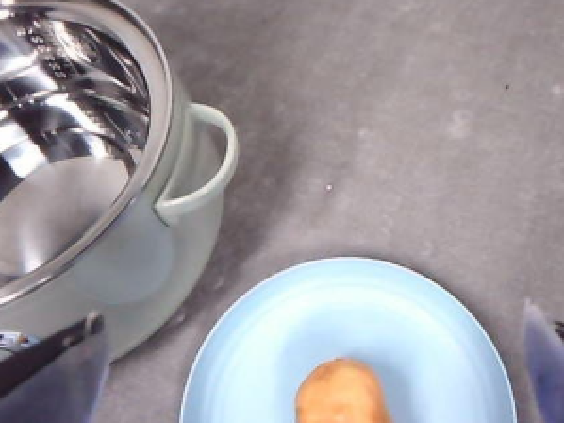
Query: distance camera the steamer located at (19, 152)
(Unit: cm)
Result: 47.4
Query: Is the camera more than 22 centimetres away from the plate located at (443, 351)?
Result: Yes.
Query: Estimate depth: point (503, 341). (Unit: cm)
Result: 38.4
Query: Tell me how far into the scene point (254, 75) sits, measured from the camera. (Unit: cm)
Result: 52.1
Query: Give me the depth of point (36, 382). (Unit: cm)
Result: 10.1
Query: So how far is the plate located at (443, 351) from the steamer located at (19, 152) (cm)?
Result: 34.5
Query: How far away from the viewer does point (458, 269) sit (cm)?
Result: 41.2
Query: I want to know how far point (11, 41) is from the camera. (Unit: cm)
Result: 41.6
